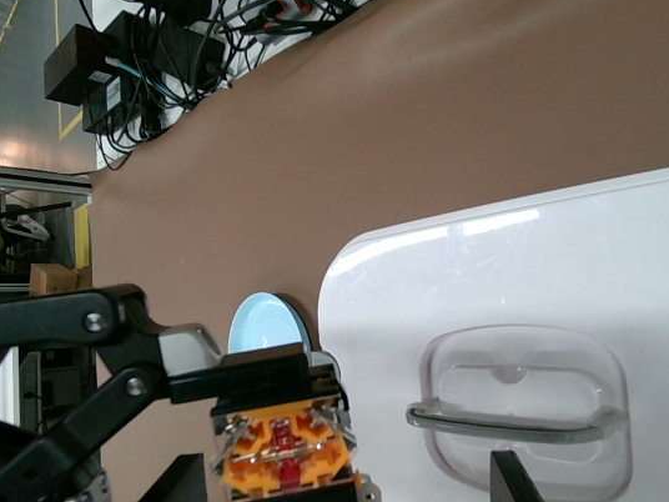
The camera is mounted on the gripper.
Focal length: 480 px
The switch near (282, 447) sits 1 in from the gripper's fingertips.
